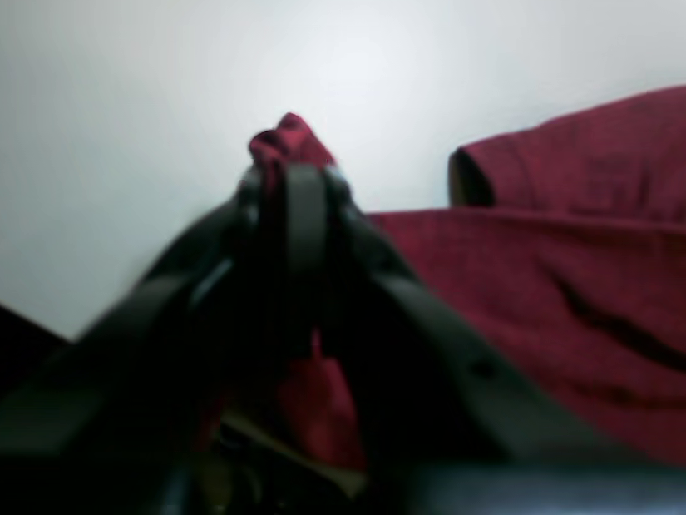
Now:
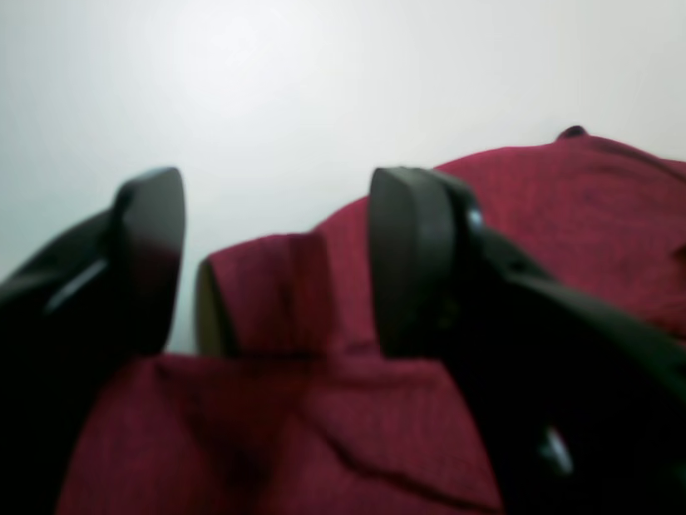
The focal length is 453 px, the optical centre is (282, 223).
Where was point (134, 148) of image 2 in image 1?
[410, 73]
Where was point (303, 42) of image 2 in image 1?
[512, 8]
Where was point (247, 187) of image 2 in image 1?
[482, 102]
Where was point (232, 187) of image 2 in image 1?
[472, 101]
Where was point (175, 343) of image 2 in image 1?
[447, 194]
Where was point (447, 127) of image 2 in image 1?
[626, 69]
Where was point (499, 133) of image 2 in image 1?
[671, 75]
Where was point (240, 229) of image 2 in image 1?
[479, 129]
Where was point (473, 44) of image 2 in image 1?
[640, 9]
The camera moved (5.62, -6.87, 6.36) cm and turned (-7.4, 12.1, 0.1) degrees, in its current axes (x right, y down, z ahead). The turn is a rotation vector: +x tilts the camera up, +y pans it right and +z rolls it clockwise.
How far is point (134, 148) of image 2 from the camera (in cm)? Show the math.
In image 1: (410, 73)
Lens distortion: small
With the camera's turn undone = (410, 73) rotated by (7.4, -12.1, -0.1) degrees = (315, 12)
Disparity in x = 315 - 134 = 181 px
Pixels from centre = 315 - 282 = 33 px
Depth = (focal length * move right - pixels from centre * move ahead) / disparity = (453 * 5.62 - 33 * 6.36) / 181 = (2545.86 - 209.88) / 181 = 2335.98 / 181 = 12.9 cm
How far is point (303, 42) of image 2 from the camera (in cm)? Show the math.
In image 1: (512, 8)
Lens distortion: small
With the camera's turn undone = (512, 8) rotated by (7.4, -12.1, -0.1) degrees = (413, -48)
Disparity in x = 413 - 303 = 110 px
Pixels from centre = 413 - 282 = 131 px
Depth = (focal length * move right - pixels from centre * move ahead) / disparity = (453 * 5.62 - 131 * 6.36) / 110 = (2545.86 - 833.16) / 110 = 1712.7 / 110 = 15.6 cm
